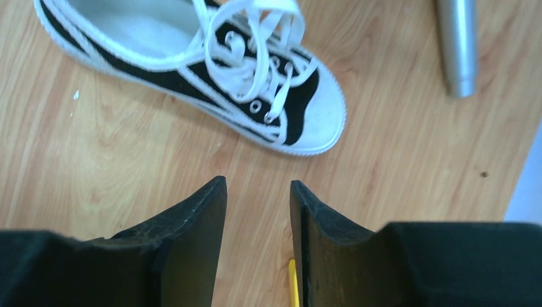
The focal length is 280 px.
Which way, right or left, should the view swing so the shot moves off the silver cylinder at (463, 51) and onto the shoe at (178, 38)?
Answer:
left
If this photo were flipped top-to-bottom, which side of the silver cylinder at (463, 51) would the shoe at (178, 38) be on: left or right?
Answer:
left
